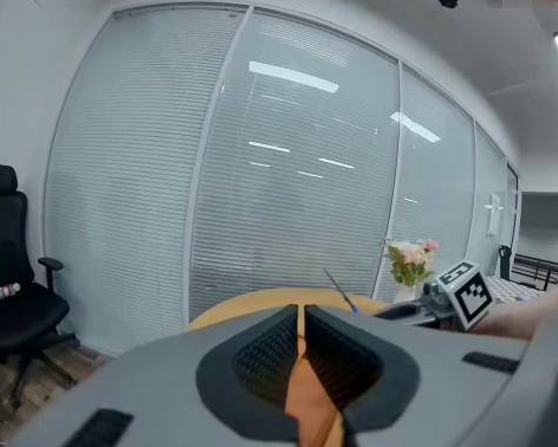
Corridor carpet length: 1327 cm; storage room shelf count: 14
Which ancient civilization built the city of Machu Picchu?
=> Machu Picchu was built by the Inca civilization.
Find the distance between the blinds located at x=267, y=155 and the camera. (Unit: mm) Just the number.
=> 846
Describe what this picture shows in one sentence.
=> A gripper's dark jaws point toward a round yellowish table with flowers on it, in an office-like room with glass panels covered by blinds and a black chair on the left.
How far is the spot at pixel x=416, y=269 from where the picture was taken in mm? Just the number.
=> 451
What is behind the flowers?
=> Glass panels with blinds
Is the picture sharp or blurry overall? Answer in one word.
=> Blurry
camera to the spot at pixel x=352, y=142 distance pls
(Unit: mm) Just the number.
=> 891
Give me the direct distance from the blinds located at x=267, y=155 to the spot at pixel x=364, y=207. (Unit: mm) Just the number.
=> 605
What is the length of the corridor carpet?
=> The corridor carpet is 1327 cm long.
